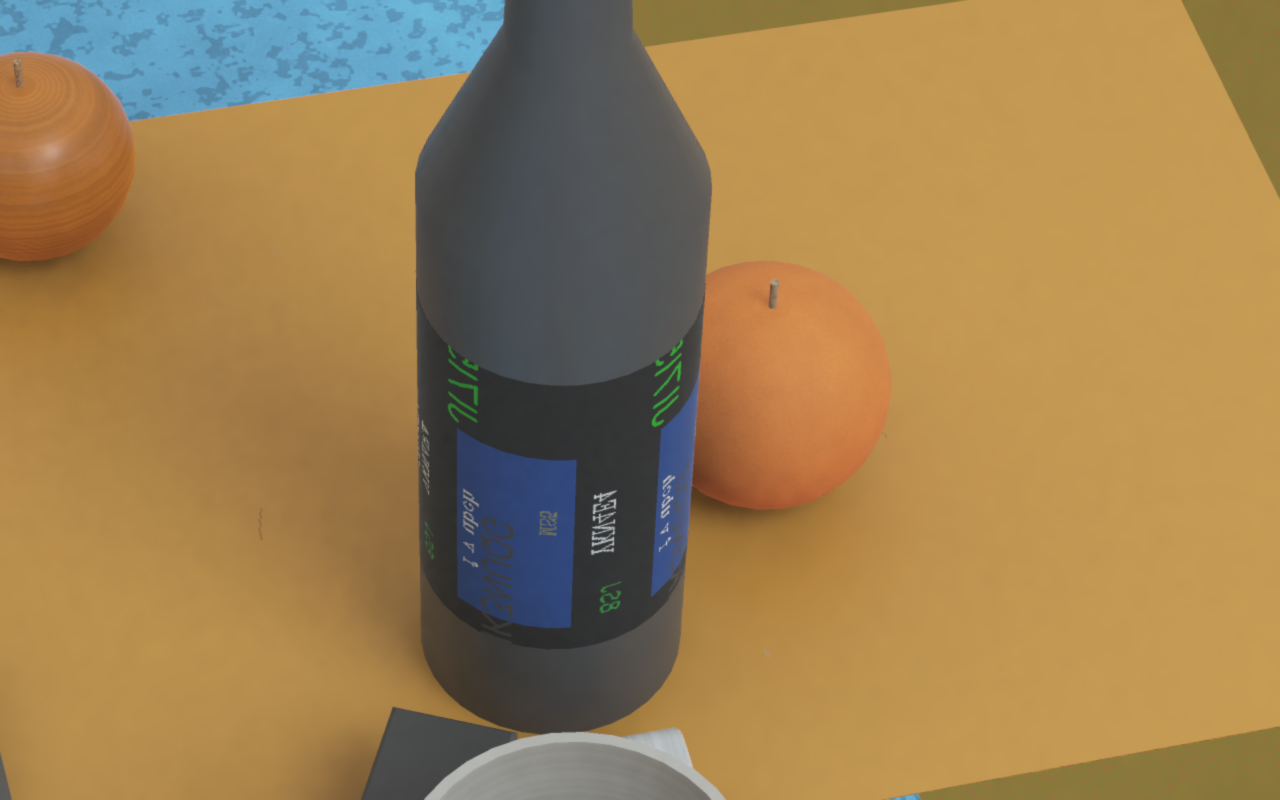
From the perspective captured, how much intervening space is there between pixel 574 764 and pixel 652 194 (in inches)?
5.67

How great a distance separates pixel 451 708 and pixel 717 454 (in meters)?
0.106

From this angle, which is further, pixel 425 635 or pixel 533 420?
pixel 425 635

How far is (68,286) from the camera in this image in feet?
3.914

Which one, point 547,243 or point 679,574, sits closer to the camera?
point 547,243

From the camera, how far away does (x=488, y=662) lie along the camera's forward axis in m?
1.066

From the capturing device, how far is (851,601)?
3.676 ft

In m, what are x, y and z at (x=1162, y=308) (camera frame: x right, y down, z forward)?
(0.165, -0.029, 1.203)

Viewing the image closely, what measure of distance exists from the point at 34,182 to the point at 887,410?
0.269 meters

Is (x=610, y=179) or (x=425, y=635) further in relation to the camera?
(x=425, y=635)

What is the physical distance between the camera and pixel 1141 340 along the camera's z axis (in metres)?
1.194

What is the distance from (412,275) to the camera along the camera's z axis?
1.201m

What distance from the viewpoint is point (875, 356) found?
1.112 metres

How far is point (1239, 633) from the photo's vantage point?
1.118m

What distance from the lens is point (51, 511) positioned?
1132 millimetres

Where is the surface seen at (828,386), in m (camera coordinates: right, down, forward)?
(0.054, -0.004, 1.097)

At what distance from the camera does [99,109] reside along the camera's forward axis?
117.0cm

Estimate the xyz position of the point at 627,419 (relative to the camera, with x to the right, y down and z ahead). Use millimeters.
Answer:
(-3, 5, 989)

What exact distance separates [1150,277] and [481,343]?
1.044 feet

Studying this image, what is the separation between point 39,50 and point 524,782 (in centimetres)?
41.3

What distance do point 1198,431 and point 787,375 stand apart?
0.495ft
